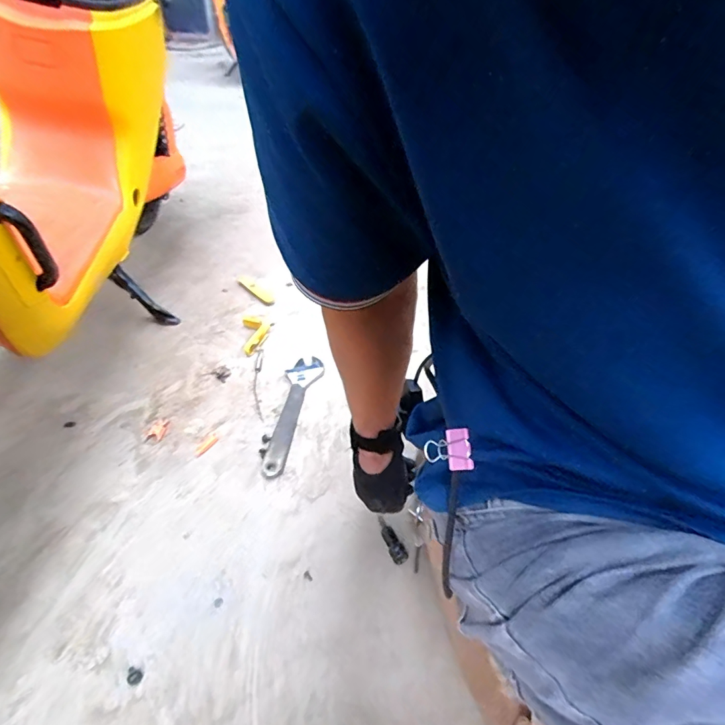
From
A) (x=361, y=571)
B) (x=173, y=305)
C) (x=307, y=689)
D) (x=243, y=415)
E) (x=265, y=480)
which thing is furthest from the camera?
(x=173, y=305)

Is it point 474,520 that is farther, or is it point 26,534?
point 26,534

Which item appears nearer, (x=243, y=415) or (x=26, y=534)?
(x=26, y=534)

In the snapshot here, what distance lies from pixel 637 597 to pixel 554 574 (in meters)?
0.04

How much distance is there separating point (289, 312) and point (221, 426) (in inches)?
14.74

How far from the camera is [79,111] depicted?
0.93 metres

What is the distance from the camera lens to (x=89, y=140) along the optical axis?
0.98 meters

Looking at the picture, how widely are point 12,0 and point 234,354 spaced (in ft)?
2.25

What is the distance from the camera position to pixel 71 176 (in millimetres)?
968

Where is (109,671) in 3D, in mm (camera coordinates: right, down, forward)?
(-288, 352, 509)

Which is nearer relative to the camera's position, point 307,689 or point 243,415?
point 307,689

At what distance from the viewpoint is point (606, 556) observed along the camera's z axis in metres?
0.23

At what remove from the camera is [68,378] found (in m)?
0.91

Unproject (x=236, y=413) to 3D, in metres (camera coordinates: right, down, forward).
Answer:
(-0.234, 0.095, 0.829)

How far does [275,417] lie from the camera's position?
81.9 centimetres

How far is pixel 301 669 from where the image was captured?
0.52 metres

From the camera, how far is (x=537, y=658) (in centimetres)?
22.3

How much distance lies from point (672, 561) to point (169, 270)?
1288 mm

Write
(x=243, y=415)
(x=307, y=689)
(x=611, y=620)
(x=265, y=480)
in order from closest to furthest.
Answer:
(x=611, y=620), (x=307, y=689), (x=265, y=480), (x=243, y=415)

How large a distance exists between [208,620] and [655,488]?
539 mm

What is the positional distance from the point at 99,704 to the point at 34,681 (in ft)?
0.28

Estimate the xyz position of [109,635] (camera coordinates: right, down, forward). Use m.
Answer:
(-0.304, 0.329, 0.538)

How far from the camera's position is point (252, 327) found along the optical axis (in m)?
1.03
